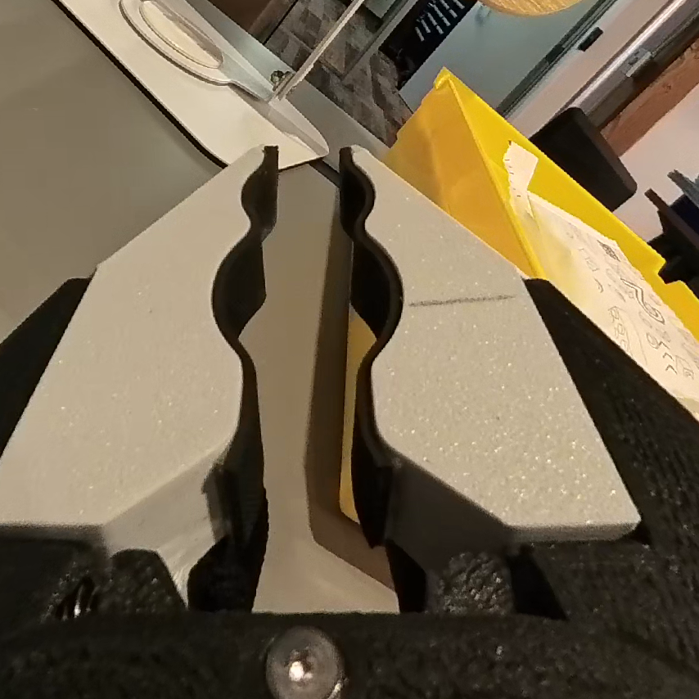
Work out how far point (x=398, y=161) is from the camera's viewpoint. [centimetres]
37.4 cm
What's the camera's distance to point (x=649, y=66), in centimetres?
263.9 cm
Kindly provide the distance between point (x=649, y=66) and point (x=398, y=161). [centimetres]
279.3 cm
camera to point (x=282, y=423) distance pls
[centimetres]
23.9 cm
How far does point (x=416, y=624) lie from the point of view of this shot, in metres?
0.059 m
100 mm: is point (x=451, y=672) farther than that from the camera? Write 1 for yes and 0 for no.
0
